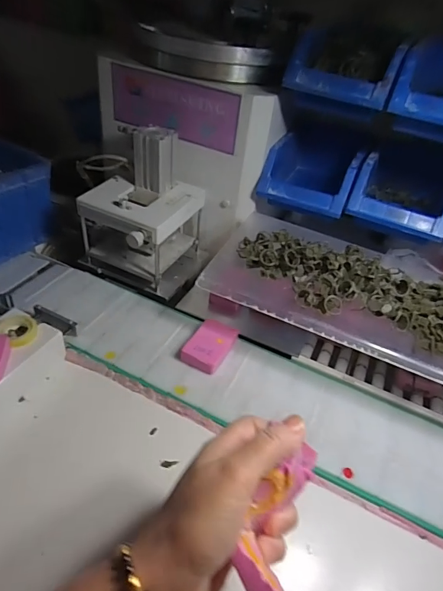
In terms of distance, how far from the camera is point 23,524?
0.338 meters

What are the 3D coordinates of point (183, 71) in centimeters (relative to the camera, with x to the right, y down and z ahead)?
(-5.3, -31.7, 56.9)

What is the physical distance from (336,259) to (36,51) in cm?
95.7

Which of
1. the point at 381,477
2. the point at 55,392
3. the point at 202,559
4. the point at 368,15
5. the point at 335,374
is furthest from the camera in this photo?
the point at 368,15

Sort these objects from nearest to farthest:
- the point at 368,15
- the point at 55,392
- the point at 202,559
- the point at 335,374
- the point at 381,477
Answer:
the point at 202,559, the point at 381,477, the point at 55,392, the point at 335,374, the point at 368,15

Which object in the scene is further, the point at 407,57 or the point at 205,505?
the point at 407,57

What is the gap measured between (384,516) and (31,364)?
0.393 meters

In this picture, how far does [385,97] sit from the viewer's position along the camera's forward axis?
1.464 ft

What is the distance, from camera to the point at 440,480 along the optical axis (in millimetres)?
395

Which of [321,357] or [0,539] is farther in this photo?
[321,357]

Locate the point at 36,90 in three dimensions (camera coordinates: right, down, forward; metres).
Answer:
(-0.464, -0.513, 1.009)

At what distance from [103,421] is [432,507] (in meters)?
0.331

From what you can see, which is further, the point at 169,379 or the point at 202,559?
the point at 169,379

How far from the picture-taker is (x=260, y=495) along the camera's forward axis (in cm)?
25.8

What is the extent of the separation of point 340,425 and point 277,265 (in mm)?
188

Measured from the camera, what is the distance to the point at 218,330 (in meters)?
0.498

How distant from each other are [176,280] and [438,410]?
378 millimetres

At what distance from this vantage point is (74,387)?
443 mm

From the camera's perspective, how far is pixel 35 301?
510 mm

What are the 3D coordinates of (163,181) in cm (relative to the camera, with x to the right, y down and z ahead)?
(-8.0, -15.6, 55.3)

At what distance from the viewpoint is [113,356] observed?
0.466 m

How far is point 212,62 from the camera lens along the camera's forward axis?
1.827 feet

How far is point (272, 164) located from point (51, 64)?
74.6 cm
